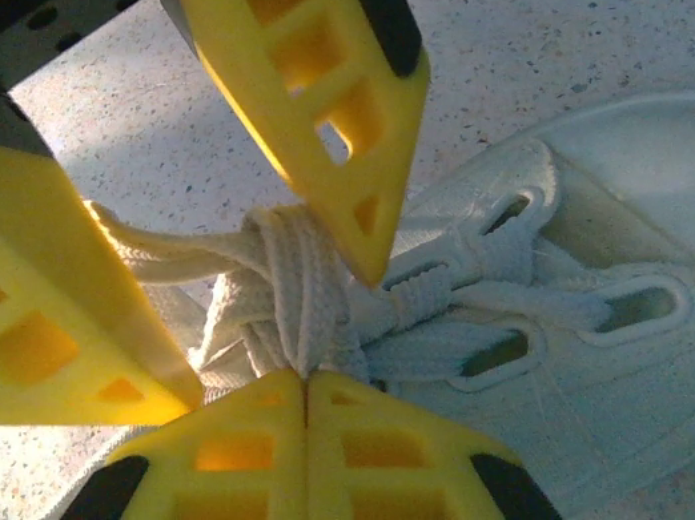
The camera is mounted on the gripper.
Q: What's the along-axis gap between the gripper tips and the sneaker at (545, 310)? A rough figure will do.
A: 2 cm or so.
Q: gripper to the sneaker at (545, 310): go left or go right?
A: I'm going with right.
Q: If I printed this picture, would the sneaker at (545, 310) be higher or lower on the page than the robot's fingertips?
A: In the picture, the sneaker at (545, 310) appears higher than the robot's fingertips.
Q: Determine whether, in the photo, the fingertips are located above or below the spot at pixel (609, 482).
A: The fingertips appear above the spot at pixel (609, 482) in the photo.
